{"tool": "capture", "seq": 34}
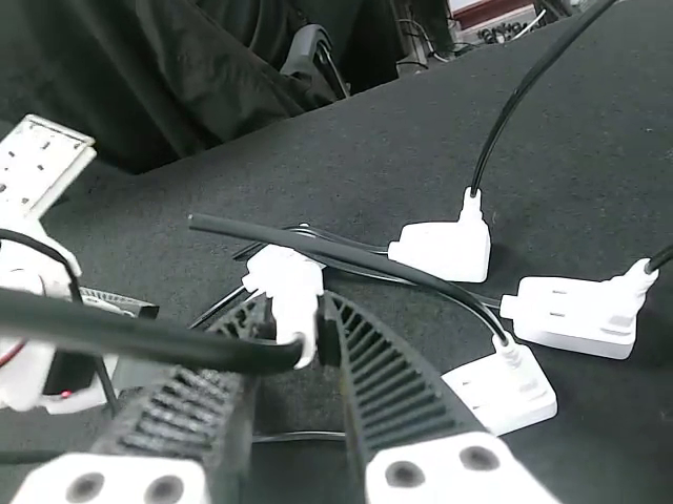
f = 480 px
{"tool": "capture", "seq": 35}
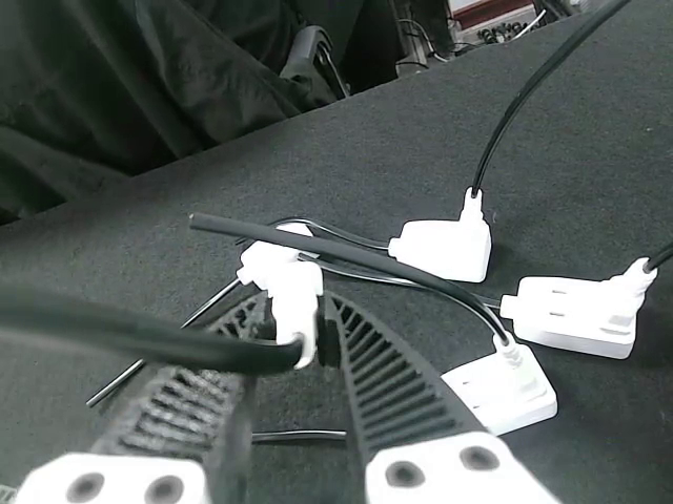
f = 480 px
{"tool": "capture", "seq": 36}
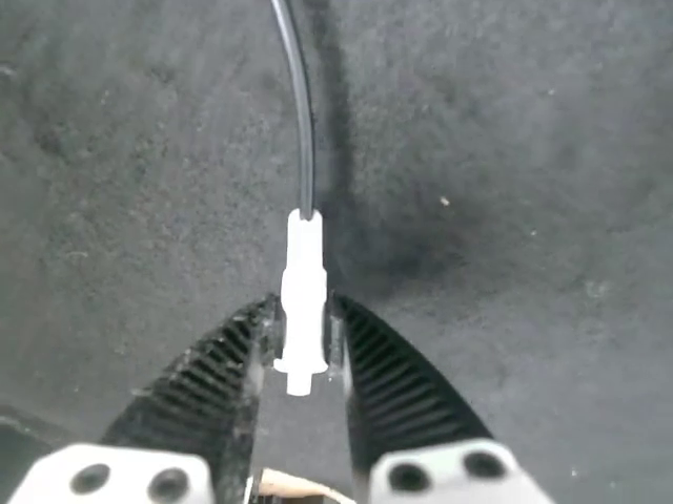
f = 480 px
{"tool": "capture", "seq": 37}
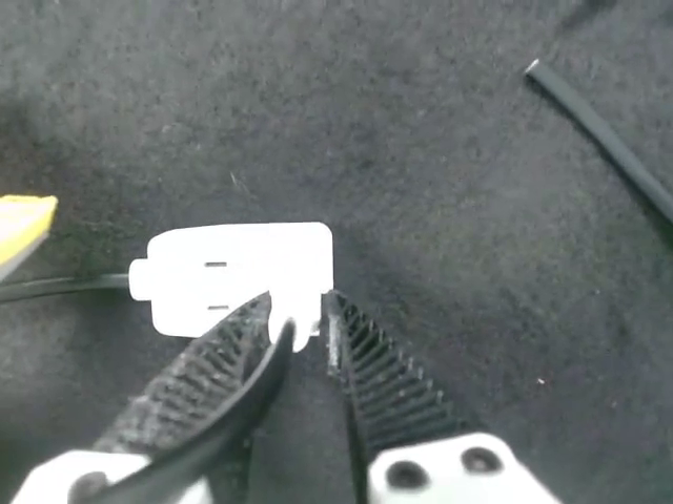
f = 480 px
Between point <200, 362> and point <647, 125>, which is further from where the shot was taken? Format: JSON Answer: {"value": "point <647, 125>"}
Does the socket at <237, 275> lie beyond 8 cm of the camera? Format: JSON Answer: {"value": true}
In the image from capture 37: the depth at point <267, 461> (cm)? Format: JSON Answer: {"value_cm": 15}
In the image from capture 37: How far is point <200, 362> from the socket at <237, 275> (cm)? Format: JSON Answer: {"value_cm": 4}
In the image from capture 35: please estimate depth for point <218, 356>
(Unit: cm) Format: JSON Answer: {"value_cm": 9}
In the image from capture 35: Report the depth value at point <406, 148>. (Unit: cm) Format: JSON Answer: {"value_cm": 34}
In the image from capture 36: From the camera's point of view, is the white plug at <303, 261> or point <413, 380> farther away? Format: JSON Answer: {"value": "white plug at <303, 261>"}
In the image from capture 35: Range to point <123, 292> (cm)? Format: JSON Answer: {"value_cm": 38}
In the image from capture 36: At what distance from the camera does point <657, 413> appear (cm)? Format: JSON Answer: {"value_cm": 17}
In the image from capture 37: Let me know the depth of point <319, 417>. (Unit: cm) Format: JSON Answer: {"value_cm": 15}
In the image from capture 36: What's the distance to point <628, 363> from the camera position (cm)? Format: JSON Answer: {"value_cm": 15}
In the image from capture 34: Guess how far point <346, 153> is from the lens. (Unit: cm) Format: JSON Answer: {"value_cm": 37}
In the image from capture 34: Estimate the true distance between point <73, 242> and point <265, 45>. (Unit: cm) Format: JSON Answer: {"value_cm": 29}
